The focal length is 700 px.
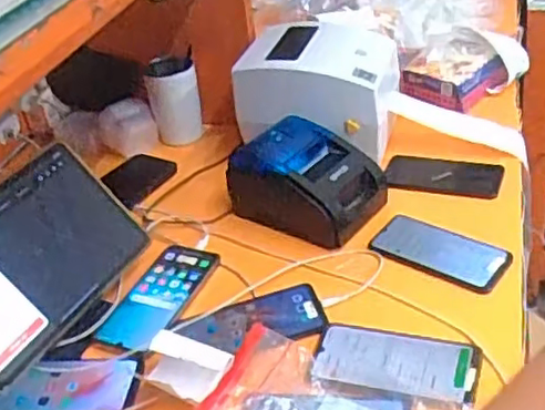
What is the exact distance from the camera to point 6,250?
76.4cm

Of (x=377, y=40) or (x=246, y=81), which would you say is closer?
(x=246, y=81)

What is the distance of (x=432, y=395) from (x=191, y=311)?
0.978 ft

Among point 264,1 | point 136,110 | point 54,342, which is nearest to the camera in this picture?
point 54,342

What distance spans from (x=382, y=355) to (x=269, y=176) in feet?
0.92

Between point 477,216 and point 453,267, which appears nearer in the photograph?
point 453,267

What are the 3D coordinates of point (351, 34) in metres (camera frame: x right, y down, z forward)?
(0.125, -0.268, 1.090)

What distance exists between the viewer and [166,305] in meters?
0.84

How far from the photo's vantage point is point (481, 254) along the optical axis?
0.83 metres

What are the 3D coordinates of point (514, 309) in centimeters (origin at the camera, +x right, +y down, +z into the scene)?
(40.6, 17.6, 115.1)

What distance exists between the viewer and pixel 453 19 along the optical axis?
3.878 ft

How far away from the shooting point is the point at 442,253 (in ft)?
2.76

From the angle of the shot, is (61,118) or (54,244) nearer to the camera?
(54,244)

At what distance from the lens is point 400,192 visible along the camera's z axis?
93.4 cm

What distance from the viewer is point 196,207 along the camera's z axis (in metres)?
0.97

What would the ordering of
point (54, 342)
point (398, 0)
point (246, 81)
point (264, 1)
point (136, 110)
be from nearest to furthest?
point (54, 342) → point (246, 81) → point (136, 110) → point (398, 0) → point (264, 1)

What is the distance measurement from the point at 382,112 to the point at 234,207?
0.844 feet

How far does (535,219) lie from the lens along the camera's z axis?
1.76m

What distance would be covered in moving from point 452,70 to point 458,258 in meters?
0.43

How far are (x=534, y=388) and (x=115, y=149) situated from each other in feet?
2.98

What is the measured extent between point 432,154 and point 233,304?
393mm

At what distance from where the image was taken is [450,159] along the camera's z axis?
1.02m

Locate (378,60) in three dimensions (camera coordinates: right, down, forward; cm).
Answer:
(17.0, -23.2, 110.6)
